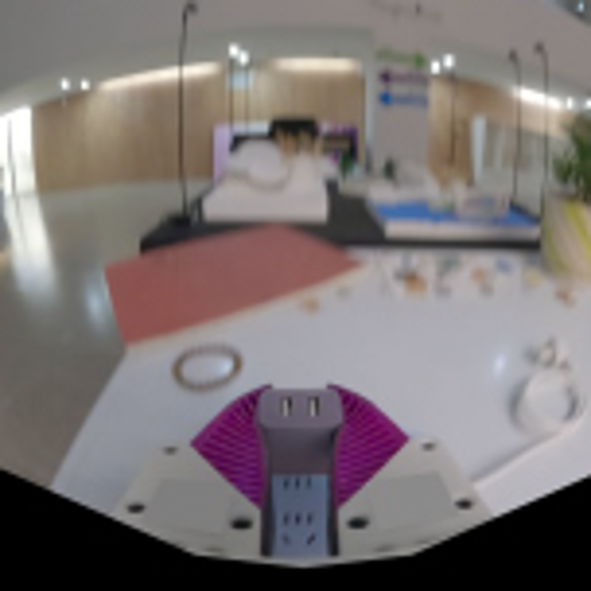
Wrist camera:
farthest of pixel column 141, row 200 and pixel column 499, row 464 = Pixel column 141, row 200
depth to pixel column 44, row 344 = 1.5 metres
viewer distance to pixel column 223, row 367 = 0.3 metres
